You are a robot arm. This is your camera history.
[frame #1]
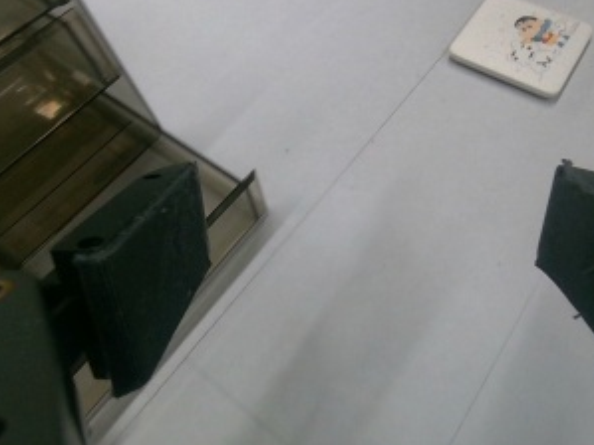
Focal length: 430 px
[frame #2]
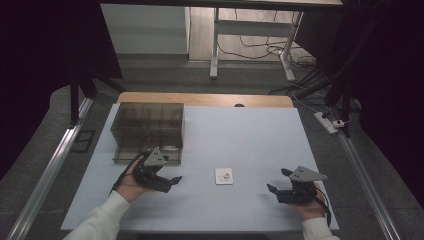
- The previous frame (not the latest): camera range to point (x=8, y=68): 0.148 meters
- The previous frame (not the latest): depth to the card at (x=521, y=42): 0.211 meters
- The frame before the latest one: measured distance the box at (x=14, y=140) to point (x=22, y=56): 0.031 meters
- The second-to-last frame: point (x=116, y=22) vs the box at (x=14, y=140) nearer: the box at (x=14, y=140)
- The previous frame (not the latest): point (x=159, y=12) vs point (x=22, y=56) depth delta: 0.109 meters
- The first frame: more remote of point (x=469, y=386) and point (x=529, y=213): point (x=529, y=213)
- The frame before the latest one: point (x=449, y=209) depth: 0.175 meters
